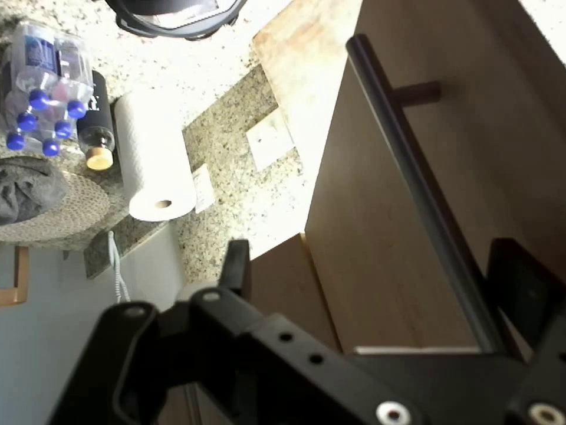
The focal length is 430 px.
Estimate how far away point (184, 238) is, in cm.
116.4
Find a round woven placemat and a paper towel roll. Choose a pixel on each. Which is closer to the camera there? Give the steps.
Round woven placemat: pixel (81, 211), depth ≈ 123.8 cm
Paper towel roll: pixel (157, 175), depth ≈ 98.3 cm
Compare the depths: 98.3 < 123.8
Closer: paper towel roll
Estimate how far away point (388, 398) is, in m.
0.07
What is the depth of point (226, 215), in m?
1.08
